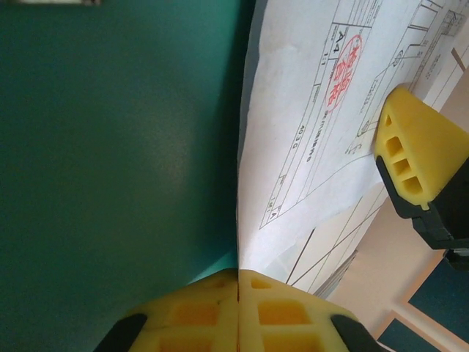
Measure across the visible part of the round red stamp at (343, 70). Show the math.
Real size ≈ 2.7 cm
Edge pixels: (329, 111), (357, 34)
Size in the image = sqrt((357 - 329)^2 + (111 - 34)^2) = 82 px
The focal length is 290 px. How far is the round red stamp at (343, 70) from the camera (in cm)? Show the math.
Depth = focal length * real size / size in the image = 290 * 2.7 / 82 = 9.5 cm
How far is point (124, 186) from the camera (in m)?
0.059
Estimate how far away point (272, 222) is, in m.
0.121
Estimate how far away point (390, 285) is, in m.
0.524
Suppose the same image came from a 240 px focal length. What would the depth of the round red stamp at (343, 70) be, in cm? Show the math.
Depth = focal length * real size / size in the image = 240 * 2.7 / 82 = 7.9 cm
